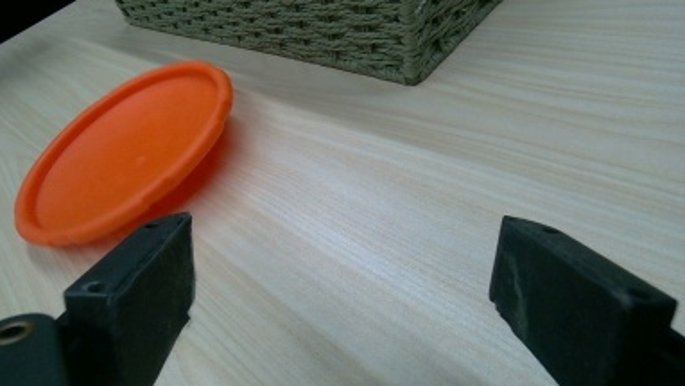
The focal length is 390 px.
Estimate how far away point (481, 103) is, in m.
0.202
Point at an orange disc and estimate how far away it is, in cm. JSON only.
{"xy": [126, 151], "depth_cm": 25.7}
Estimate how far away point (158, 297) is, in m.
0.077
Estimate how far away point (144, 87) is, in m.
0.288
